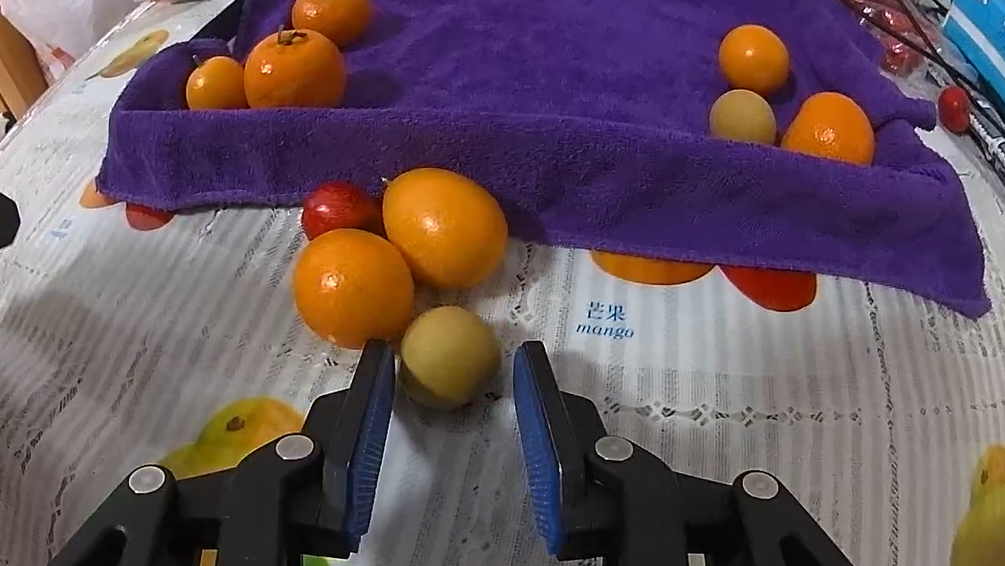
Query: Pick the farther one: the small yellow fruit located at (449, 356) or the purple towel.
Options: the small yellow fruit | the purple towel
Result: the purple towel
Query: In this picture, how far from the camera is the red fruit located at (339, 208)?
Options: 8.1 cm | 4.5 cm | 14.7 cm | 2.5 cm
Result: 14.7 cm
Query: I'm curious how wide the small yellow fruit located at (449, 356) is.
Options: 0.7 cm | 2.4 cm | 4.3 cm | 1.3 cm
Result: 2.4 cm
